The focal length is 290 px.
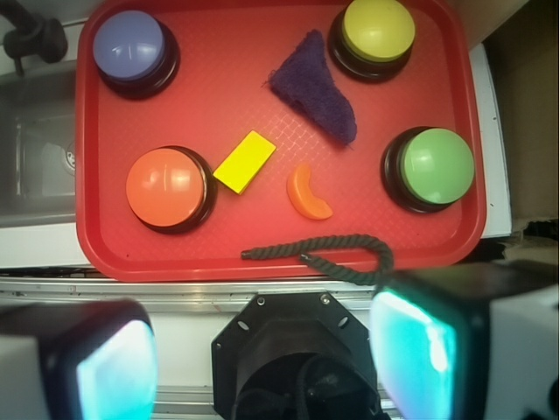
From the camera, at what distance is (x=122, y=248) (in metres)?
0.288

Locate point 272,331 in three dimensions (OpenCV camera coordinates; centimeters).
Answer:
(0.6, 10.2, 24.9)

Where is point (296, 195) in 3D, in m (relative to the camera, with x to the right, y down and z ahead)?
(0.029, -0.018, 0.278)

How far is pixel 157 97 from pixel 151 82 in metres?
0.017

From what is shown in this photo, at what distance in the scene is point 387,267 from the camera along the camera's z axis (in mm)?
276

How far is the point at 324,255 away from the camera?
0.933 feet

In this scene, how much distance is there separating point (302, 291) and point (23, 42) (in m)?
0.391

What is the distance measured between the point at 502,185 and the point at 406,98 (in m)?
0.143

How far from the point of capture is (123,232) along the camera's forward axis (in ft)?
0.945

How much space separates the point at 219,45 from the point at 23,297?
13.30 inches

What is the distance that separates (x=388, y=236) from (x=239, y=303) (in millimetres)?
163

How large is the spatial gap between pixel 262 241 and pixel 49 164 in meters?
0.239

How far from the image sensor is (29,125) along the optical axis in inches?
11.56

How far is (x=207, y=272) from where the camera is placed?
27.8 cm

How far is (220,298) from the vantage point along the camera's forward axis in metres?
0.282

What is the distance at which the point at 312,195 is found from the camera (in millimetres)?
281

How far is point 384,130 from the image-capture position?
29.1cm

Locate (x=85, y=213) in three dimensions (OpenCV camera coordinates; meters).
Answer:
(-0.178, 0.000, 0.278)
